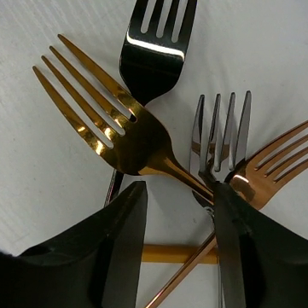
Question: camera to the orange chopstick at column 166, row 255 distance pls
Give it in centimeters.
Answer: It's 17.1 cm away.

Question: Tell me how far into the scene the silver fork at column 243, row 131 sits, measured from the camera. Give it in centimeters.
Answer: Depth: 15.3 cm.

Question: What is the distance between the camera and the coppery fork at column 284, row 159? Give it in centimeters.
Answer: 15.9 cm.

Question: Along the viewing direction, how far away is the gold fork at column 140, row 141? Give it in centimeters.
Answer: About 13.5 cm from the camera.

